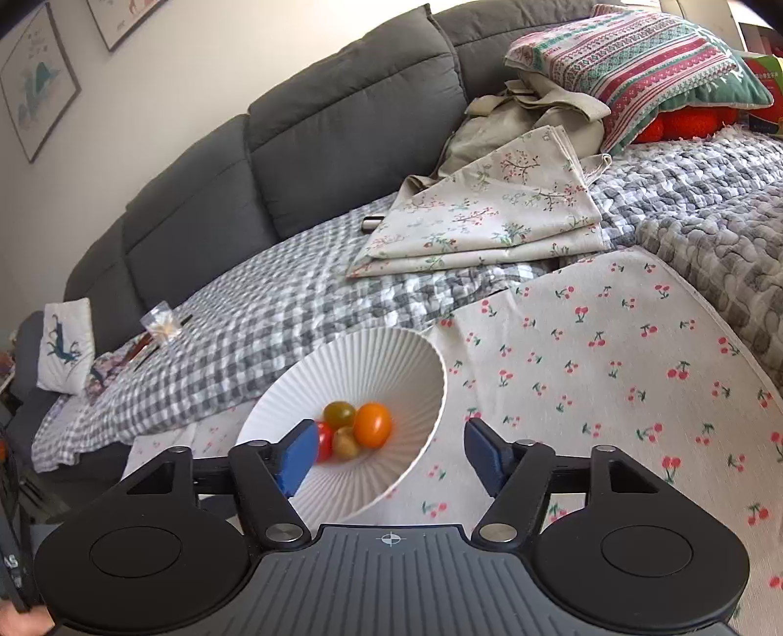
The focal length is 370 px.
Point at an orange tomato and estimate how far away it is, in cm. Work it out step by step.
Pixel: (373, 418)
Edges: (368, 447), (377, 403)
Apparent span = √((377 - 368)² + (447 - 403)²) = 45 px
True span ≈ 3.7 cm
Depth = focal length × true span / apparent span = 370 × 3.7 / 45 = 30.4 cm
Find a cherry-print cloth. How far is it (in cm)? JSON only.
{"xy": [605, 350], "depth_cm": 24.8}
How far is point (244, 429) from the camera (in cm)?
34.3
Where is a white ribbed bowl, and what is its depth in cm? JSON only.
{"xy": [392, 367], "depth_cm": 33.7}
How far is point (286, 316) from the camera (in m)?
0.469
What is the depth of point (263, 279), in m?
0.679
